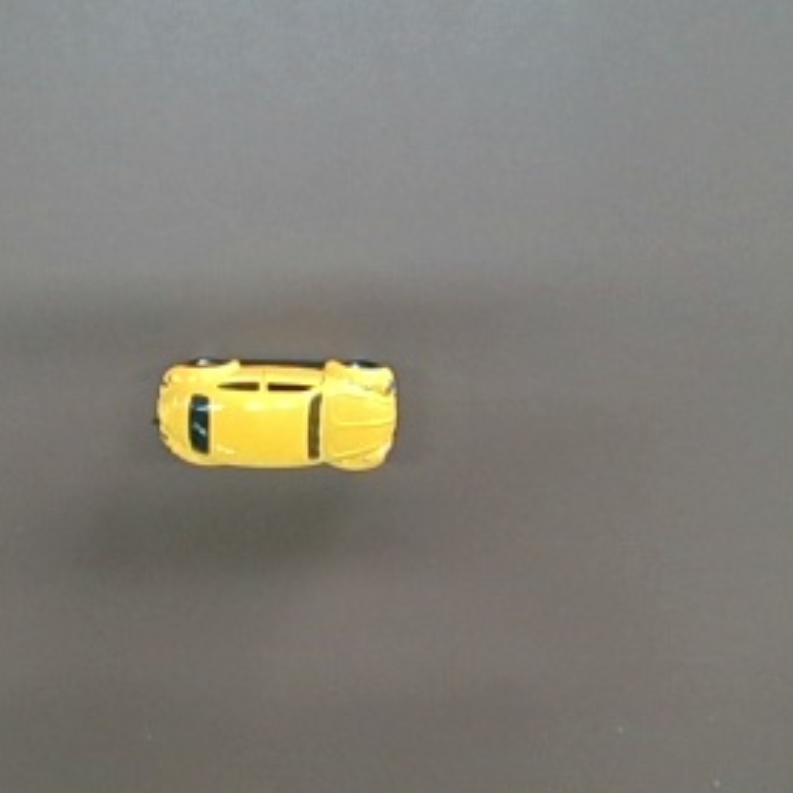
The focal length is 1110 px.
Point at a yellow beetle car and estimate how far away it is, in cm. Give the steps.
Location: (232, 412)
Opposite edges: (158, 415), (395, 415)
Size in pixels = 395 - 158 = 237 px
True size: about 10.4 cm
Distance from the camera = focal length * true size / size in pixels = 1110 * 10.4 / 237 = 48.7 cm
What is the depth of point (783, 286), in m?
0.492
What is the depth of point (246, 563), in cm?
52.9
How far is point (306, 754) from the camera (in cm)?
55.5
